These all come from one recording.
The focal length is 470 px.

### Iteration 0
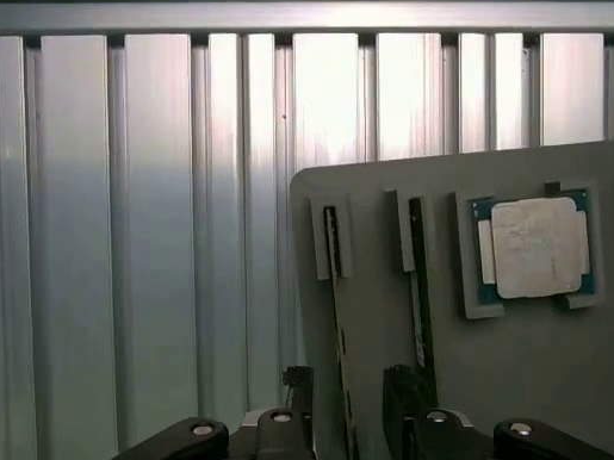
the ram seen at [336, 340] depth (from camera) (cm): 22
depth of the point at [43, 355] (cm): 23
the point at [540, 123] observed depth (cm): 22
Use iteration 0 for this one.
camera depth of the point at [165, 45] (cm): 23
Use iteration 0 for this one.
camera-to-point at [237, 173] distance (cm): 23

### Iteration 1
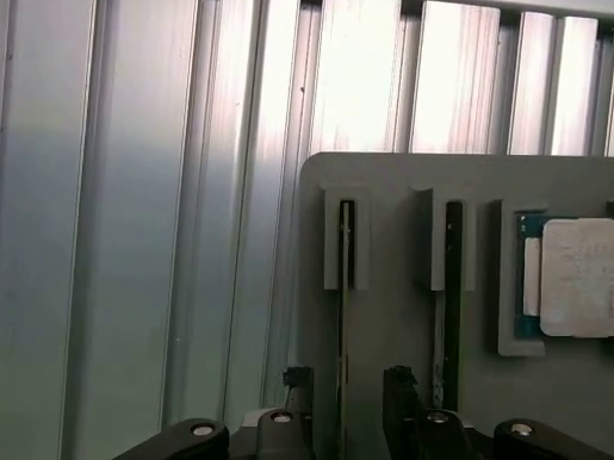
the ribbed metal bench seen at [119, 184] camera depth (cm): 19
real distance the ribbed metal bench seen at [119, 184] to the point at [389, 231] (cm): 11

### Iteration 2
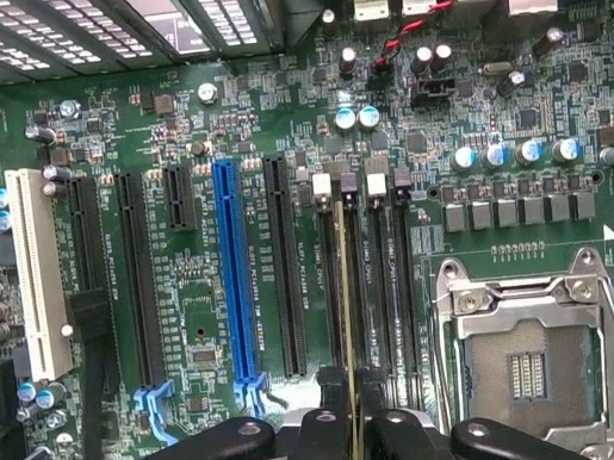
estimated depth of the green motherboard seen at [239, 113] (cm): 20
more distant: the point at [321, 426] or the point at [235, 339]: point at [235, 339]
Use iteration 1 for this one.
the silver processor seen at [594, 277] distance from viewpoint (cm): 16
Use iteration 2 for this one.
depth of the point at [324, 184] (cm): 18
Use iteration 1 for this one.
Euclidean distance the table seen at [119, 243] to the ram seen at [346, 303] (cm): 10
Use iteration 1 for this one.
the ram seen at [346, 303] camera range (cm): 16
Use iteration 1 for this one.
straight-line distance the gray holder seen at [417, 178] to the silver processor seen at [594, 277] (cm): 7
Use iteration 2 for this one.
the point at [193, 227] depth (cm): 20
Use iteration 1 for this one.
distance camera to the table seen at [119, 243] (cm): 19
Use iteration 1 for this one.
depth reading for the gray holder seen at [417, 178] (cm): 18
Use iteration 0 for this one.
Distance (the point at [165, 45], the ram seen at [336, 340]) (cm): 16
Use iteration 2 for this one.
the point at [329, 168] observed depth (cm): 19
